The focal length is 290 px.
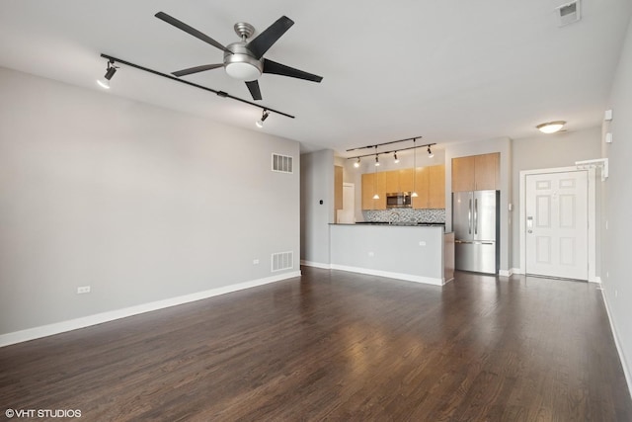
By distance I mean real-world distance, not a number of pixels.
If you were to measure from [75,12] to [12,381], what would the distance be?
3040mm

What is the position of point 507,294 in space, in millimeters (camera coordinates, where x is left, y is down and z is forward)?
(-3166, 1374, 4867)

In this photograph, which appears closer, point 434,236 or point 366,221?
point 434,236

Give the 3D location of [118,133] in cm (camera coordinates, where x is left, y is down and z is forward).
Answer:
(264, -103, 392)

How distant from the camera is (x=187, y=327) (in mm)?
3559

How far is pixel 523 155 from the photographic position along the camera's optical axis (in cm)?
630

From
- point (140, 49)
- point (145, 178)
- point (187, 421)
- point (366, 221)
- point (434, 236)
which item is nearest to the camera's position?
point (187, 421)

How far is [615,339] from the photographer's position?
310 cm

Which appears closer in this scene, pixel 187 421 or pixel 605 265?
pixel 187 421

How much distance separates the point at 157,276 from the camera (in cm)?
427

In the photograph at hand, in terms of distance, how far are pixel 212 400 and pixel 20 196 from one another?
10.3 feet

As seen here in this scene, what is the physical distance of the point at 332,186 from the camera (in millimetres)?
7340

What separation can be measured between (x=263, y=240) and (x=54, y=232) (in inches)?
121

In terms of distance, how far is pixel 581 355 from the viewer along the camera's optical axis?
2812 mm

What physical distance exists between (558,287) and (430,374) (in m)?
4.45

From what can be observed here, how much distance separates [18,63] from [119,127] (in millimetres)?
1076

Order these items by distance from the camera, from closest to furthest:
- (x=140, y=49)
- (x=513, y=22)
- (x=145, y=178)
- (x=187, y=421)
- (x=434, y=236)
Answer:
(x=187, y=421), (x=513, y=22), (x=140, y=49), (x=145, y=178), (x=434, y=236)

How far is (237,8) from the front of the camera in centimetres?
226

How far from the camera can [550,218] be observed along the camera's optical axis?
6.02 meters

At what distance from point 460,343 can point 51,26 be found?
480 centimetres

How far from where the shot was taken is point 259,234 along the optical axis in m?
5.66

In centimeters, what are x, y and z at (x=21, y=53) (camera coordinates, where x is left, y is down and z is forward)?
(292, -156, 291)
